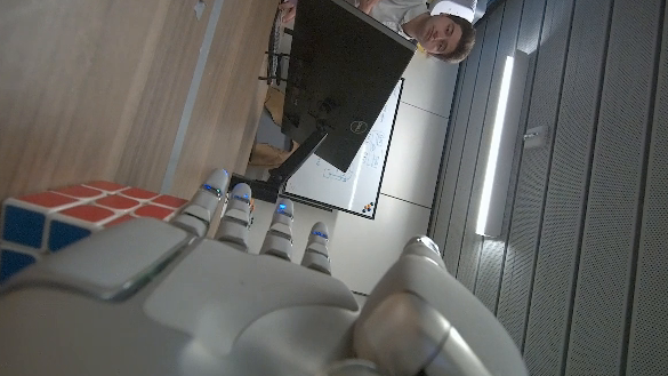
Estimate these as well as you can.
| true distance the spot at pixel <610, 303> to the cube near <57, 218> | 1.71 meters |
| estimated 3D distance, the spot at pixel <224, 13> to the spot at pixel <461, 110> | 2.48 meters |
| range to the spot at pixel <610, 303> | 1.12 meters |
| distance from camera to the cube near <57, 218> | 0.10 meters |
